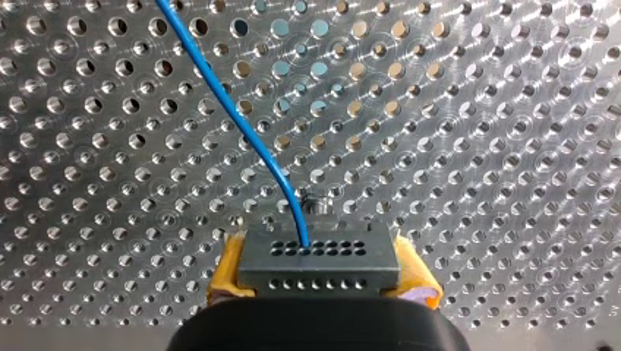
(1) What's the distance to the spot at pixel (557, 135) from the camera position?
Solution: 247 mm
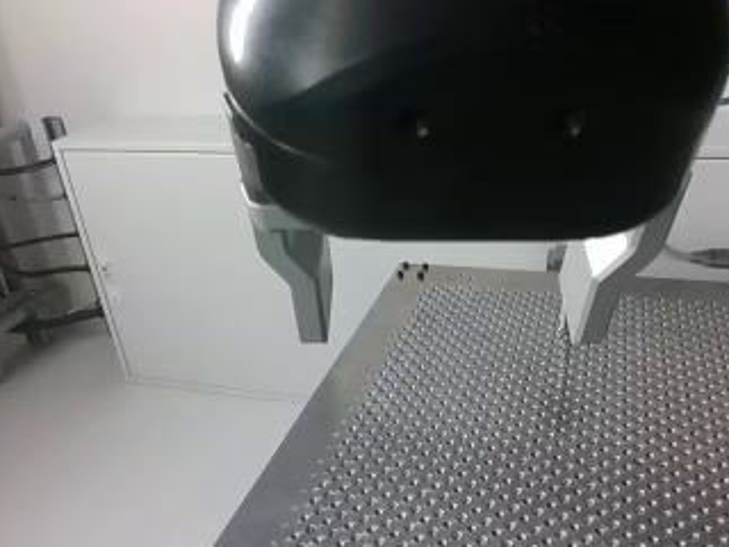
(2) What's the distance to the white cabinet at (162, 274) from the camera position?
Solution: 1835 mm
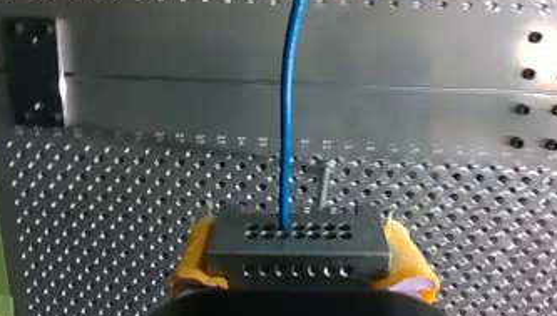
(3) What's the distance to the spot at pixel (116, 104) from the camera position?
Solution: 480 mm
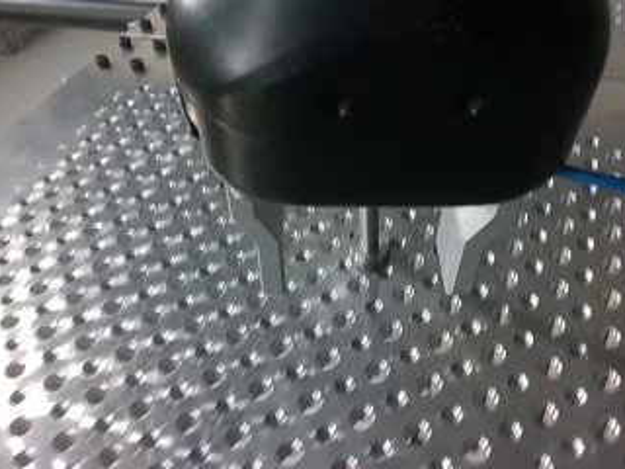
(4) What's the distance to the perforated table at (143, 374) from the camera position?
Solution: 235 mm
